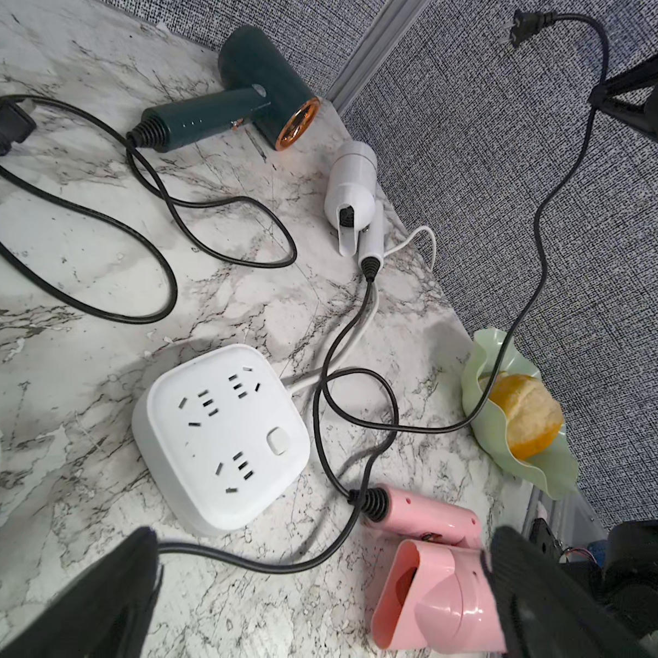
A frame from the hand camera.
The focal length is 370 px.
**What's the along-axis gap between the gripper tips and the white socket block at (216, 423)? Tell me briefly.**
Around 11.1 cm forward.

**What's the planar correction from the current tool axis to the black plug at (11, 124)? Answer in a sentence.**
It's 18.9 cm to the left and 9.4 cm up in the gripper's frame.

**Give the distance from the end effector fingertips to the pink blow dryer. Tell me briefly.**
20.9 cm, roughly.

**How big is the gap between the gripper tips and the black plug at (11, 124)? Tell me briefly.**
I'd put it at 28.8 cm.

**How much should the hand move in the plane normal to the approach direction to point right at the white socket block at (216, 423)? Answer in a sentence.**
The gripper should go 6.0 cm to the left and 5.5 cm down.

